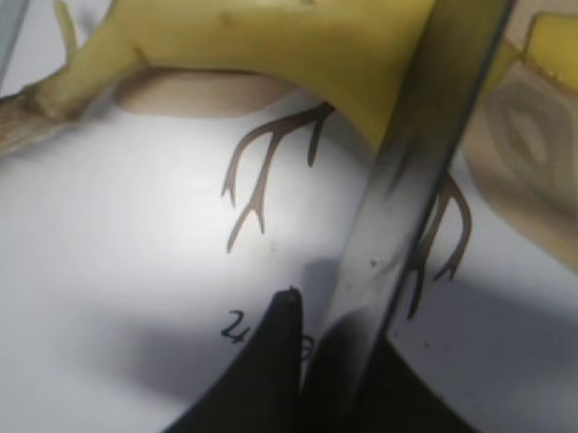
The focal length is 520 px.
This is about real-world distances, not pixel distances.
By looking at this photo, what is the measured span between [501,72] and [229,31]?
0.068m

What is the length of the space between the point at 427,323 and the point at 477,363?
0.055 feet

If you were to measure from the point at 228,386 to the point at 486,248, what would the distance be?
0.082 metres

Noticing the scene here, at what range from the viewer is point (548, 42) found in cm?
12.6

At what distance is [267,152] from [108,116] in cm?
4.3

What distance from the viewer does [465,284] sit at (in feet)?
0.444

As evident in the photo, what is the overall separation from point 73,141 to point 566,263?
133 millimetres

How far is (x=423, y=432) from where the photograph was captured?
0.069 metres

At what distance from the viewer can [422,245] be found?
13.5 centimetres

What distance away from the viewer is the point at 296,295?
0.439 ft

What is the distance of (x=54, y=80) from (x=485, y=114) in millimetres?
106

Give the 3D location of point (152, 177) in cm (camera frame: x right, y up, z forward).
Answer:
(-3.6, 1.0, 13.9)

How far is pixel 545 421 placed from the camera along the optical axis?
138 mm

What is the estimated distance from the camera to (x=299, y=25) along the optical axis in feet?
0.354

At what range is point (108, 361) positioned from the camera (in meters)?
0.145

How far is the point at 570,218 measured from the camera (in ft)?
0.432

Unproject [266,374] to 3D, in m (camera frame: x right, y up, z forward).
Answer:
(-0.004, -0.026, 0.085)

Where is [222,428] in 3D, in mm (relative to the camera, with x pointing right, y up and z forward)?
(-9, -28, 71)
